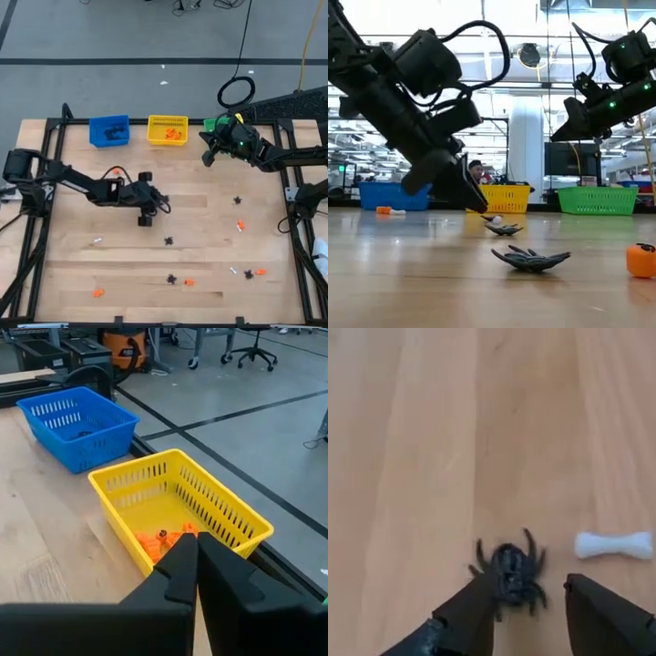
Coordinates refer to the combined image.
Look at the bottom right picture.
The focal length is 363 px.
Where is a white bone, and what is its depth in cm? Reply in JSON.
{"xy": [615, 546], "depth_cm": 12.0}
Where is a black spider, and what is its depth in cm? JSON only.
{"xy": [510, 572], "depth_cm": 12.5}
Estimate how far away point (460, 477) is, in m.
0.152
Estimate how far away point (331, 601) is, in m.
0.146
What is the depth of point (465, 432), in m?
0.161
